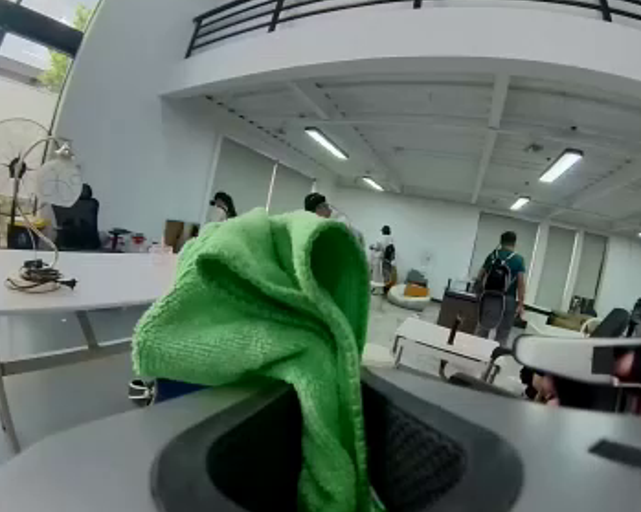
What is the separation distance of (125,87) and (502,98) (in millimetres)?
4102

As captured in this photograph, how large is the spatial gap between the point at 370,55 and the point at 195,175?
315.6cm

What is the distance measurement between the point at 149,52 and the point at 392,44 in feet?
10.23

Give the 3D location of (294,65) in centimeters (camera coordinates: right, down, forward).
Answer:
(-22.3, -163.3, 206.2)

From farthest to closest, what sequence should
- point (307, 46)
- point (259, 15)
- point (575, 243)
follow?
point (575, 243) > point (259, 15) > point (307, 46)

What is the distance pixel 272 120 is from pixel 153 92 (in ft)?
6.02

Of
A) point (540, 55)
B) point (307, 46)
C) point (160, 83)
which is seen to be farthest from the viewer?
point (160, 83)

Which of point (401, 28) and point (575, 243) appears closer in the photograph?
point (401, 28)

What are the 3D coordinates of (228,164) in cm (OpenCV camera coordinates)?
(-157.2, -155.7, 444.8)

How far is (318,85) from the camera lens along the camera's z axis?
2771mm

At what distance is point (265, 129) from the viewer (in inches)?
184.22

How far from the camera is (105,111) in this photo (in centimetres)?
256.0

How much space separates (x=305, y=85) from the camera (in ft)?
8.67

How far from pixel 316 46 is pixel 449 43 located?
42.62 inches

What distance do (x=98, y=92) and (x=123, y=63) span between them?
1.648 ft

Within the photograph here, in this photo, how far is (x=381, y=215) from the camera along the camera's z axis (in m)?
5.92

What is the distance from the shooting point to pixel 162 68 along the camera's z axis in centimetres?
293.6

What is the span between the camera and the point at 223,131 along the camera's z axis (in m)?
4.11

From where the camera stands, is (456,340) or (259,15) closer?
(456,340)

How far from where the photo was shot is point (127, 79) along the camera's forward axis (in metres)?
2.64

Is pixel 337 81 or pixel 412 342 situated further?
pixel 337 81

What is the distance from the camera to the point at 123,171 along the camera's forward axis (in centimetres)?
299.5

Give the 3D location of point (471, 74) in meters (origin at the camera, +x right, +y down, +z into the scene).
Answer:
(1.309, -1.557, 1.939)
